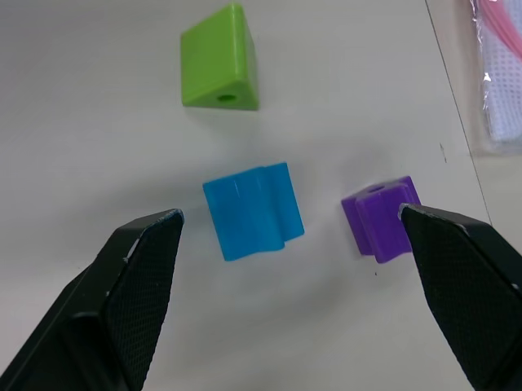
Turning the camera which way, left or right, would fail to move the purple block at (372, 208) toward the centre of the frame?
Left

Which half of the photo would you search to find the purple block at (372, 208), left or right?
Right

